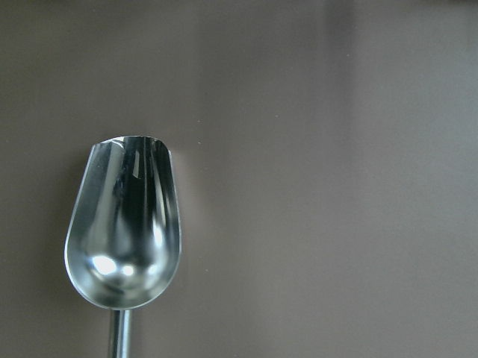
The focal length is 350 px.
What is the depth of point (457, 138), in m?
0.303
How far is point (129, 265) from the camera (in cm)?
29.7
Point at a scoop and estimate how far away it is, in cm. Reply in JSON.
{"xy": [123, 232], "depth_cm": 29.5}
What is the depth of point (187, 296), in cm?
32.6
